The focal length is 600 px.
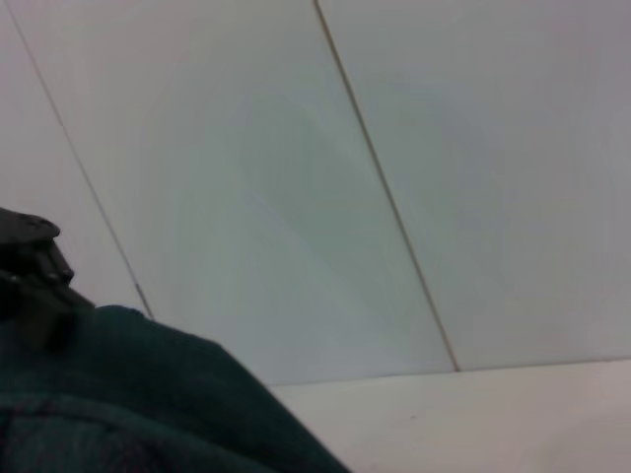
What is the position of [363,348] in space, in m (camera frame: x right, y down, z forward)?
(0.036, 0.095, 0.515)

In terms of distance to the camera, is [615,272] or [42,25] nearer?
[615,272]

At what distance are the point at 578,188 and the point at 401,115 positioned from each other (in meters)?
0.127

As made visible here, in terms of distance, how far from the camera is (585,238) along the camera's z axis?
1.236 feet

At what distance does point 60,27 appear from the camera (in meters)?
0.602

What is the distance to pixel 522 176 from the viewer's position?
1.271 feet

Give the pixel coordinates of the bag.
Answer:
(119, 395)

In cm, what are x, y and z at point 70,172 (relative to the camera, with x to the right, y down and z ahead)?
(-28.6, -7.4, 68.5)

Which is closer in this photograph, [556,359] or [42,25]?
[556,359]

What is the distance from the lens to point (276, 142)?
1.622 feet

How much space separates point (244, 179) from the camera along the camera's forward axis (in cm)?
52.9

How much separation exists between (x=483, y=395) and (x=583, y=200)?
14.8cm

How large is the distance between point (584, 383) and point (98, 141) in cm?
51.3

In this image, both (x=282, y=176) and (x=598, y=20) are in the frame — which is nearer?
(x=598, y=20)

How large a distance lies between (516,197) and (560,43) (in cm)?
9.8

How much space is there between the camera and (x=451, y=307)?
450 mm

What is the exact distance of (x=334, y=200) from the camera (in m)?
0.480

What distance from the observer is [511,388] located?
16.05 inches
